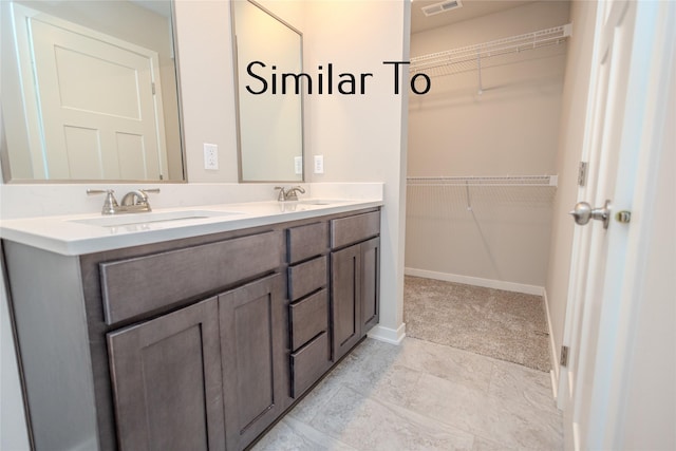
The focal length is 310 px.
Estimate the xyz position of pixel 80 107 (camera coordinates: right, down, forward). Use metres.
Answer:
(-0.92, -0.42, 1.11)

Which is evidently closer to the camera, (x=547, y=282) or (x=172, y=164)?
(x=172, y=164)

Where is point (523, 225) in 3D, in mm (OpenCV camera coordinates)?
(1623, 0, 2717)

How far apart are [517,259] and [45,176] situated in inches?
124

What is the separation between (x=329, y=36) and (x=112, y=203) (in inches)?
62.5

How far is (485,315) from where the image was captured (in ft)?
7.72

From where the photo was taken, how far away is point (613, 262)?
25.5 inches

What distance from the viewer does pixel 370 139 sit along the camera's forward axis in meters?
1.91

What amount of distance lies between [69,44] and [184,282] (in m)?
0.96

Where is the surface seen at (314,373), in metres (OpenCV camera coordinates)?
(-0.11, 0.66, 1.39)

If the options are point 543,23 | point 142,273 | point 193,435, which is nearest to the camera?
point 142,273

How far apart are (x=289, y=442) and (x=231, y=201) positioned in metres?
1.13

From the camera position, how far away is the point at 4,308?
0.91m

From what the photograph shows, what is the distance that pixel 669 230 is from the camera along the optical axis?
44cm

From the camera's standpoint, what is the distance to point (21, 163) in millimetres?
975

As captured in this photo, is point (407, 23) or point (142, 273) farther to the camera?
point (407, 23)

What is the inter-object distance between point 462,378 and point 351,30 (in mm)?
2070

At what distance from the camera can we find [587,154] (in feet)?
3.83

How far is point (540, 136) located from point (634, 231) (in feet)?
7.94

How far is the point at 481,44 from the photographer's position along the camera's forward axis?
8.50 feet

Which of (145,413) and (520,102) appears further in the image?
(520,102)

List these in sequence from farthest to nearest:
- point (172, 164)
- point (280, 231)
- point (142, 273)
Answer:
1. point (172, 164)
2. point (280, 231)
3. point (142, 273)

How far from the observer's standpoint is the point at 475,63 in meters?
2.74
